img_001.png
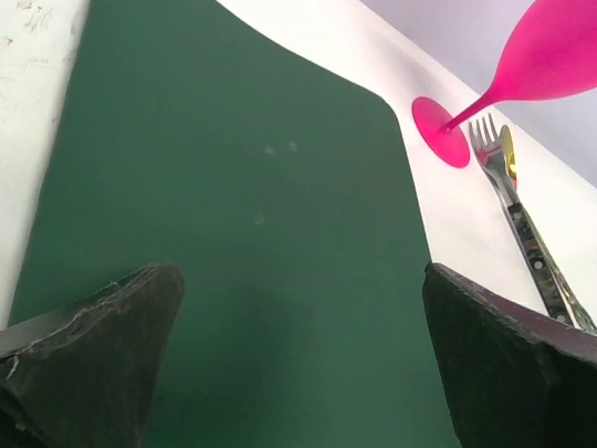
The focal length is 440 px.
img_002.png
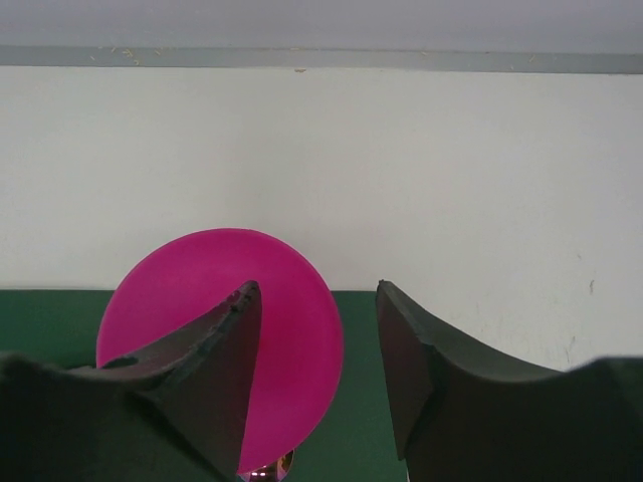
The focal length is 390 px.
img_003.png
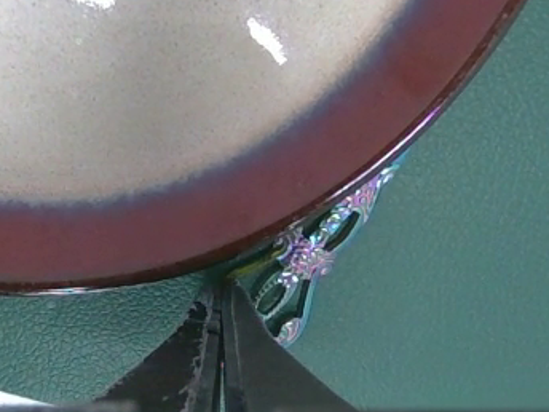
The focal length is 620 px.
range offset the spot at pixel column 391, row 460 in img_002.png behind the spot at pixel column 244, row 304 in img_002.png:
16.0 centimeters.
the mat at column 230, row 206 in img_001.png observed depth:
20.2 centimeters.
